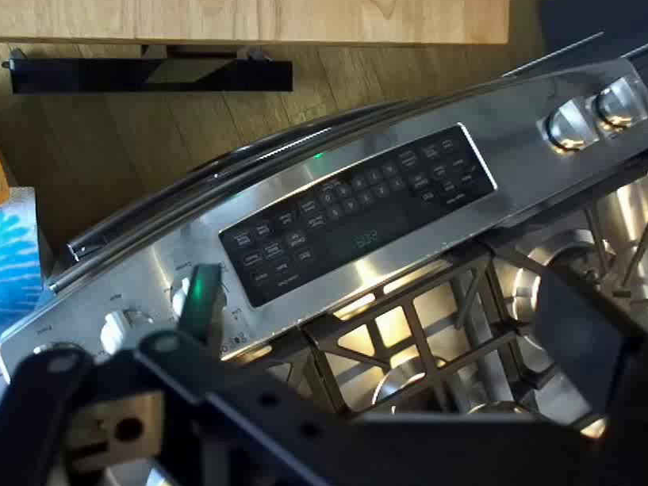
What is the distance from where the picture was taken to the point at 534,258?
70.5 cm

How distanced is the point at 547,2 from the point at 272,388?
1864mm

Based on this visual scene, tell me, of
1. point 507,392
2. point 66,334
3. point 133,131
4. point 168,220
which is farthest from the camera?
point 133,131

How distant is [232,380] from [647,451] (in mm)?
61

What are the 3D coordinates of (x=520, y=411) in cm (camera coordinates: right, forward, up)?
(22.5, 70.5, -19.5)

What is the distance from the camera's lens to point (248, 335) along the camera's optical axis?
559 mm

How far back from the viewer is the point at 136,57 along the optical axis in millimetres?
1286

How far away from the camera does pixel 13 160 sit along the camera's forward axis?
130.2cm

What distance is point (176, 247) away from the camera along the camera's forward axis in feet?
1.810

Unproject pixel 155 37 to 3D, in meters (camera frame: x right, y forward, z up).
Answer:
(-0.227, 0.762, 0.278)

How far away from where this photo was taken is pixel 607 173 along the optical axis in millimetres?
723

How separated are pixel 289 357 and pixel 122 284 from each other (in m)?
0.175

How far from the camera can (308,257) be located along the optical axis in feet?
1.934

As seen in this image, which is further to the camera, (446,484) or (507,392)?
(507,392)

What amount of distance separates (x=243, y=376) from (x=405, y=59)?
1630 mm

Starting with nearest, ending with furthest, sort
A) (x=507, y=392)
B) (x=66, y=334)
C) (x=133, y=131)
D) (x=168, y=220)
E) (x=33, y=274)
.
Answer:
1. (x=66, y=334)
2. (x=168, y=220)
3. (x=507, y=392)
4. (x=33, y=274)
5. (x=133, y=131)

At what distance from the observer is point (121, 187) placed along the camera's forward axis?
55.39 inches

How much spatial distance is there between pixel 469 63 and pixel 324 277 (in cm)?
130.3

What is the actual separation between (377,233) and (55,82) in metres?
0.953

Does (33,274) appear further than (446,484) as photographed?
Yes

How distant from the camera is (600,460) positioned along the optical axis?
0.082m

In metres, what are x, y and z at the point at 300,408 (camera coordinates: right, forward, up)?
(-0.004, 0.092, -0.026)

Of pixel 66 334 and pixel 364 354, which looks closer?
pixel 66 334
